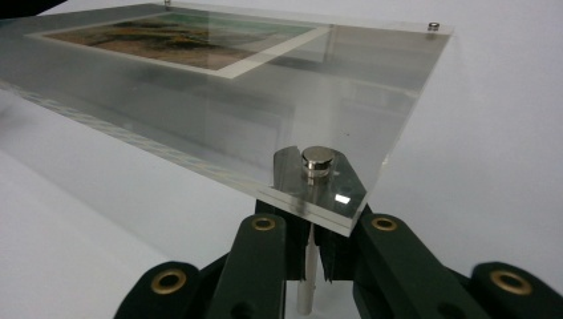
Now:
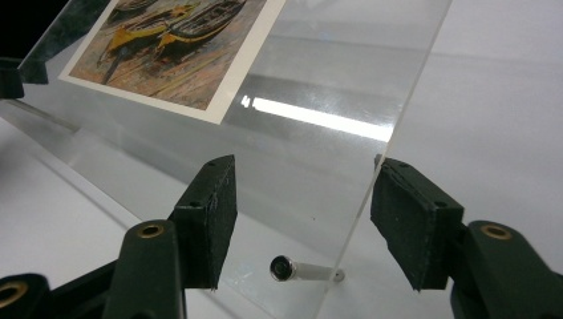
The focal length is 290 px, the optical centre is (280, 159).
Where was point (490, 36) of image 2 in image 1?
[462, 46]
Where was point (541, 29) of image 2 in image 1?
[509, 44]
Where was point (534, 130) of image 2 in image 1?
[516, 141]
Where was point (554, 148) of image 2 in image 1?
[539, 159]
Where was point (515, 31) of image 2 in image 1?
[486, 43]
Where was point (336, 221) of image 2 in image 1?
hidden
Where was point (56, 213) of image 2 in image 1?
out of view
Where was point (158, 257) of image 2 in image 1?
on the gripper
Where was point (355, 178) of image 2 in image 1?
hidden
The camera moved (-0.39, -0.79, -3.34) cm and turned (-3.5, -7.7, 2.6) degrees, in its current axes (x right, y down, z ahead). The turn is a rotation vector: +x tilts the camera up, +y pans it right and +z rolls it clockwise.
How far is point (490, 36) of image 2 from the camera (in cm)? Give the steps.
Same point in image 1: (462, 46)
Lens distortion: small
Corrected for the turn = (462, 46) rotated by (3.5, 7.7, -2.6) degrees = (522, 2)
Shift in y = 2 - 36 = -34 px
Pixels from centre = 2 - 159 = -157 px
Depth = (focal length * move down - pixels from centre * move ahead) / shift = (290 * (-0.79) - (-157) * (-3.34)) / (-34) = (-229.1 - 524.38) / (-34) = -753.48 / (-34) = 22.2 cm
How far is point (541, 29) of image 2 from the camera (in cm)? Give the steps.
Same point in image 1: (509, 44)
Lens distortion: small
Corrected for the turn = (509, 44) rotated by (3.5, 7.7, -2.6) degrees = (582, -7)
Shift in x = 582 - 541 = 41 px
Pixels from centre = 582 - 280 = 302 px
Depth = (focal length * move right - pixels from centre * move ahead) / shift = (290 * (-0.39) - 302 * (-3.34)) / 41 = (-113.1 - (-1008.68)) / 41 = 895.58 / 41 = 21.8 cm
